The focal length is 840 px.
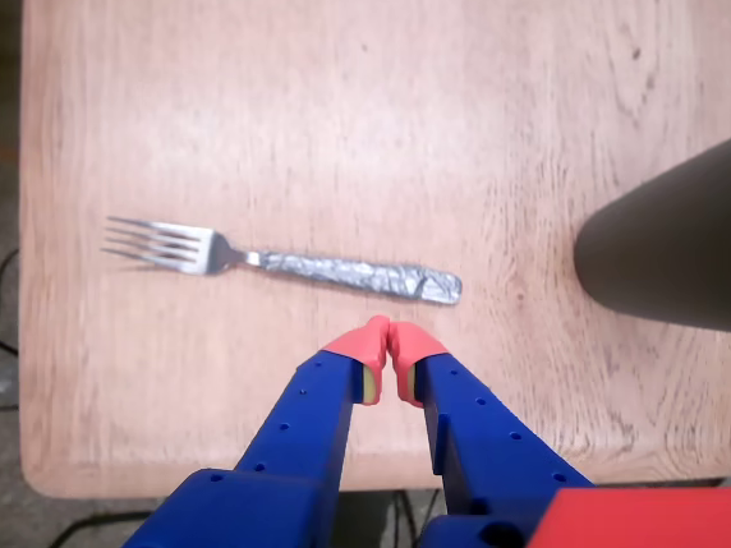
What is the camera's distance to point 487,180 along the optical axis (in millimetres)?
317

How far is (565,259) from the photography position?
12.64 inches

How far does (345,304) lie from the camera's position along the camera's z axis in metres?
0.308

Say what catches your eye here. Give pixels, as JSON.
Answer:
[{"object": "fork", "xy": [284, 261]}]

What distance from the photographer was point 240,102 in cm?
30.4

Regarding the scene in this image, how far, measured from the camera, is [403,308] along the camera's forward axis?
31.0 centimetres
